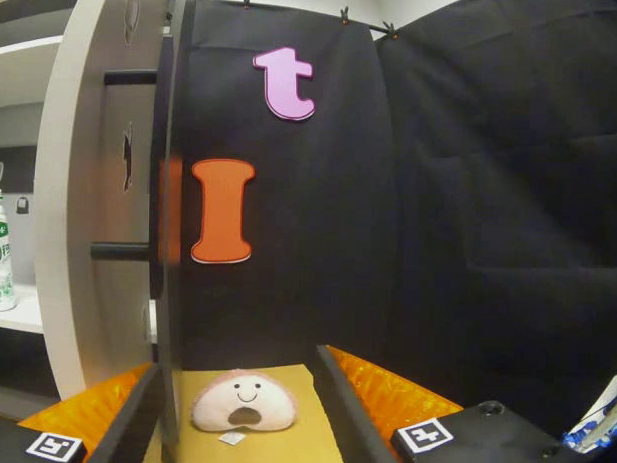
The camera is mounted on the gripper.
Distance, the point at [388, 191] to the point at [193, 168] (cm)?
It's about 65.0 cm.
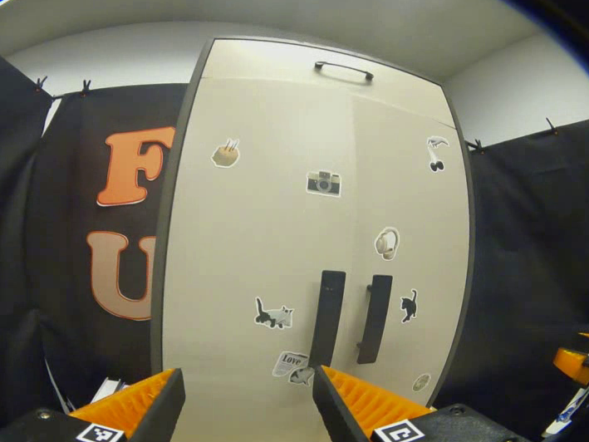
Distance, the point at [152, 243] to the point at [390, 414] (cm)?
It's about 84.9 cm.
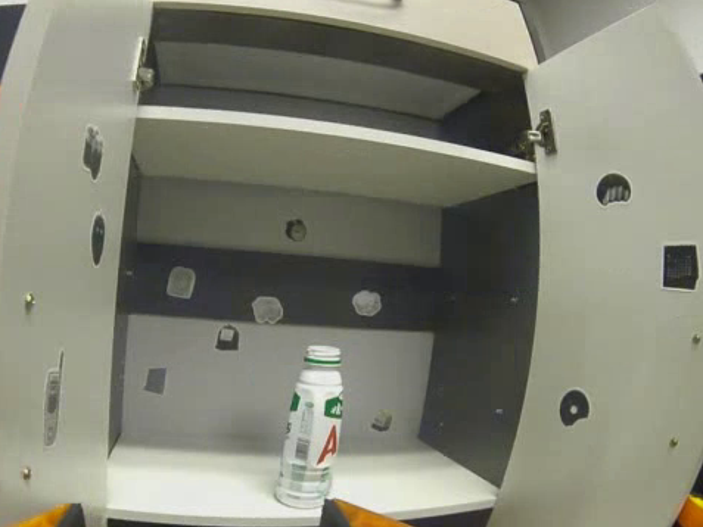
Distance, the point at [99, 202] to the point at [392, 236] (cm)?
It's about 55.3 cm.
